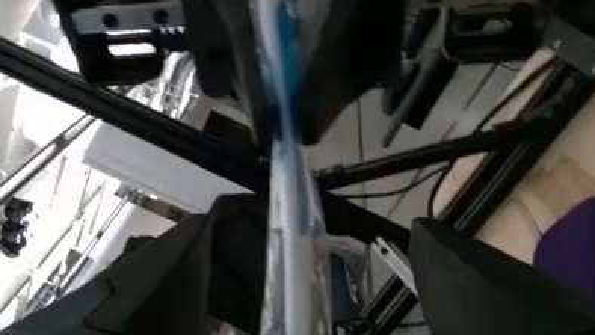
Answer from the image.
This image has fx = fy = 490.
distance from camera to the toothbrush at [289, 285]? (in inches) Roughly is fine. 5 inches
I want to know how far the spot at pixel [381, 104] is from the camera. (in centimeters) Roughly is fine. 102 centimeters
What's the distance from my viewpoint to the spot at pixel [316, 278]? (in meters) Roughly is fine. 0.13 meters
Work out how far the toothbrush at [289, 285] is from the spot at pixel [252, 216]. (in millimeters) 2042 millimeters
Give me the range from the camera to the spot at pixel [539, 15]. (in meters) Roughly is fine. 0.18 meters
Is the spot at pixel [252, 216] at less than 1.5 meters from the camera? no
